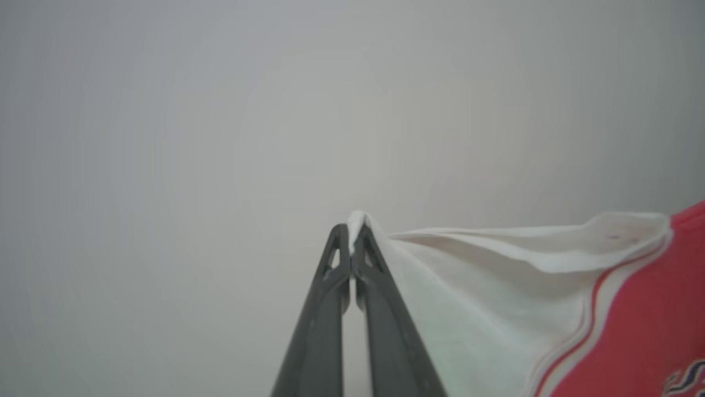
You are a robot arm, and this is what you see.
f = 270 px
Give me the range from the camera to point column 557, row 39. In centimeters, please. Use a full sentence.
The camera sees point column 557, row 39 at a depth of 32.4 centimeters.

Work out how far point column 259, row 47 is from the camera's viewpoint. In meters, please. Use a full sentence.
In this image, the depth of point column 259, row 47 is roughly 0.378 meters.

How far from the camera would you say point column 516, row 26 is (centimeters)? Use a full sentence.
In this image, the depth of point column 516, row 26 is roughly 31.9 centimeters.

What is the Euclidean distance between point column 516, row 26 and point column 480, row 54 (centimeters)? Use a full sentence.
The actual distance between point column 516, row 26 and point column 480, row 54 is close to 5.6 centimeters.

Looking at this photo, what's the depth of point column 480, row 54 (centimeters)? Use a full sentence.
Point column 480, row 54 is at a depth of 32.5 centimeters.

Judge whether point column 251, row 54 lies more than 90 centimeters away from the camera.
No

